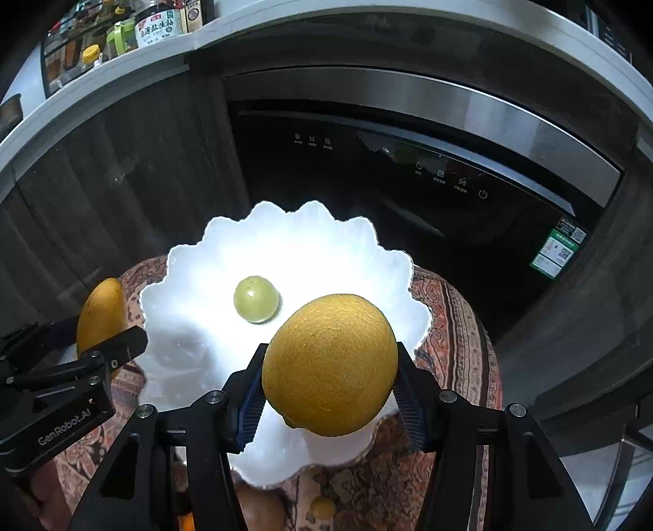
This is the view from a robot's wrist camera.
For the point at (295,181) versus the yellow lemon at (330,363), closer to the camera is the yellow lemon at (330,363).
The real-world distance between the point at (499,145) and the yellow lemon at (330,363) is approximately 0.268 m.
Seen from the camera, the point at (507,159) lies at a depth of 0.196 m.
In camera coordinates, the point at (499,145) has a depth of 0.190 m.
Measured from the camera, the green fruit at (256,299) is 0.244 m away.
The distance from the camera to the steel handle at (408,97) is 0.211 m.
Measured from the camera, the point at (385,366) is 0.086 m away.
